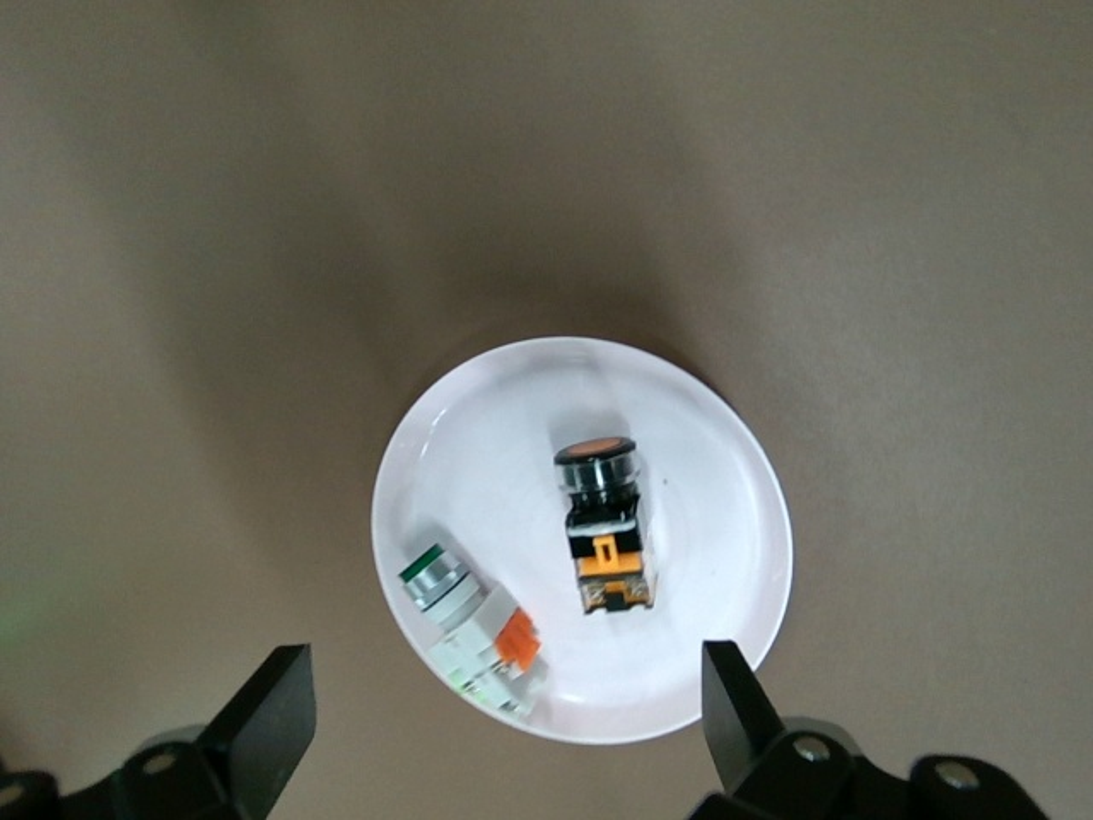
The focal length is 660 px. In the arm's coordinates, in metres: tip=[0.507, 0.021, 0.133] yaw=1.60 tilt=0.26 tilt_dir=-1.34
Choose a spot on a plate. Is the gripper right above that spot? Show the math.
Plate: at (465, 482)
Spot straight below the gripper: (584, 523)
Gap right in the picture: about -0.063 m
Gap up in the picture: about 0.004 m
Picture right, in the arm's axes = (cos(yaw), sin(yaw)) = (cos(1.60), sin(1.60)) = (-0.029, 1.000)
Picture up, in the arm's axes = (-sin(yaw), cos(yaw)) = (-1.000, -0.029)
Move = gap right * picture right + gap up * picture up = -0.063 * (-0.029, 1.000) + 0.004 * (-1.000, -0.029) = (-0.002, -0.063) m
Goal = tip + move = (0.507, 0.021) + (-0.002, -0.063) = (0.505, -0.042) m
Distance to move = sqrt((-0.002)^2 + (-0.063)^2) = 0.063 m
Lined up (within 0.02 m)? 0.063 >= 0.02, so no
